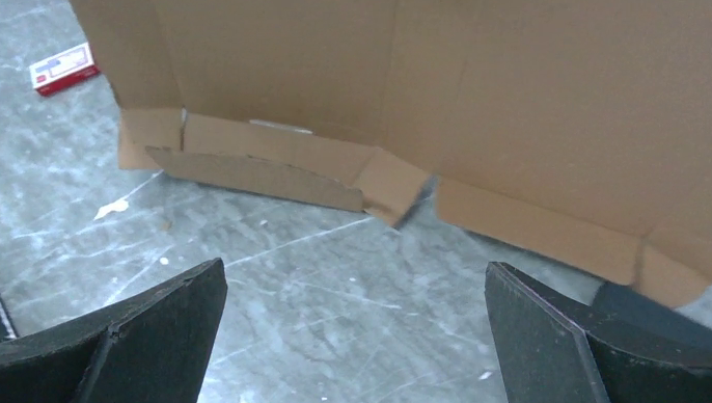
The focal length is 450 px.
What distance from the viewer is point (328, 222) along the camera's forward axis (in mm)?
405

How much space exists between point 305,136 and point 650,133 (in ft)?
0.892

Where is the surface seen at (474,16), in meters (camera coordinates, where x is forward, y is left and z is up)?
(0.271, -0.072, 0.111)

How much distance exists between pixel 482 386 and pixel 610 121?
0.684 feet

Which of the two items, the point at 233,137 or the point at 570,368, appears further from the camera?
the point at 233,137

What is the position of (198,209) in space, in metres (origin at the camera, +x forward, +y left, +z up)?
(0.427, 0.147, -0.007)

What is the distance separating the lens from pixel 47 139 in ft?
1.597

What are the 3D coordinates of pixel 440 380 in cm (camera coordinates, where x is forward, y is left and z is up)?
(33.6, -6.5, -13.7)

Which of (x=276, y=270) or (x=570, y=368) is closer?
(x=570, y=368)

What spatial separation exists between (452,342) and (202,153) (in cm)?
26.9

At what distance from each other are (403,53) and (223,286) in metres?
0.224

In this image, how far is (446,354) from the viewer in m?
0.344

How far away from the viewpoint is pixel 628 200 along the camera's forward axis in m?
0.325

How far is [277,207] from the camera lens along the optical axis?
1.371 feet

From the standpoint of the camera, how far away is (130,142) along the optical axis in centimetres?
41.6

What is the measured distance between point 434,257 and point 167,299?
0.962ft

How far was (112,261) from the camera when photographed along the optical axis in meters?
0.415

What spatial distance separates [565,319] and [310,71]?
11.92 inches

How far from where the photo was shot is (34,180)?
1.529 ft

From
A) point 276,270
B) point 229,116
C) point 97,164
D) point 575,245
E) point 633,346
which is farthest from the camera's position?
point 97,164

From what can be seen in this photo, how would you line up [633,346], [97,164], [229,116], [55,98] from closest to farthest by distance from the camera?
[633,346], [229,116], [97,164], [55,98]

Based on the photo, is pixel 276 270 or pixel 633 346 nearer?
pixel 633 346

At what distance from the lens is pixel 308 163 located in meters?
0.416
